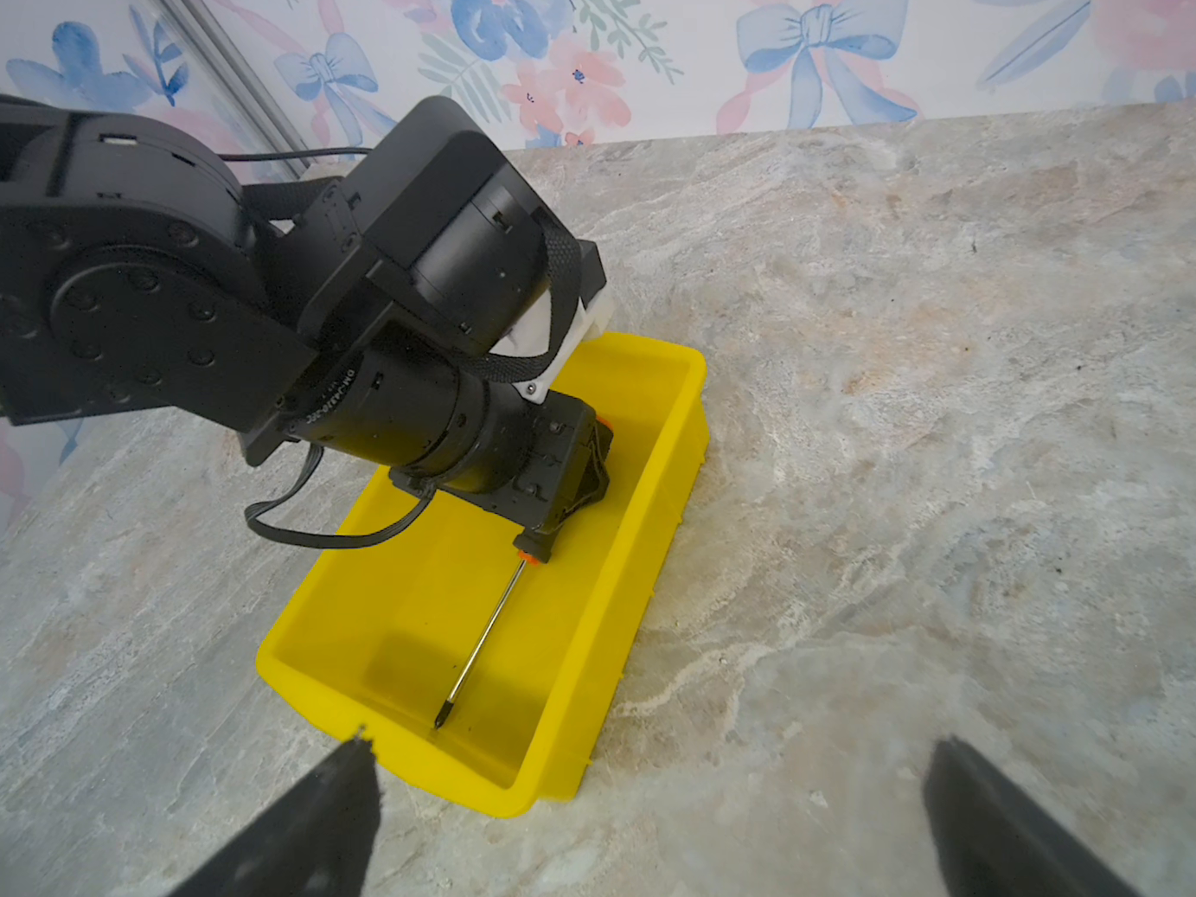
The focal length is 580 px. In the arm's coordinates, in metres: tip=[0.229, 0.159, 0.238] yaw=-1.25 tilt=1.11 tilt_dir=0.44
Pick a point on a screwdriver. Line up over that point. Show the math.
Screwdriver: at (481, 641)
Going straight down, the gripper lands at: (769, 847)
Gap right in the image ≈ -0.161 m
Gap up in the image ≈ 0.102 m
Image right, in the arm's axes = (cos(yaw), sin(yaw)) = (cos(-1.25), sin(-1.25)) = (0.315, -0.949)
Image up, in the arm's axes = (-sin(yaw), cos(yaw)) = (0.949, 0.315)
Move = gap right · image right + gap up · image up = -0.161 · (0.315, -0.949) + 0.102 · (0.949, 0.315) = (0.046, 0.185) m
Target = tip + move = (0.229, 0.159) + (0.046, 0.185) = (0.275, 0.344) m
Length of the move = √(0.046² + 0.185²) = 0.191 m
Lined up before the move (within 0.02 m)? 0.191 ≥ 0.02, so no
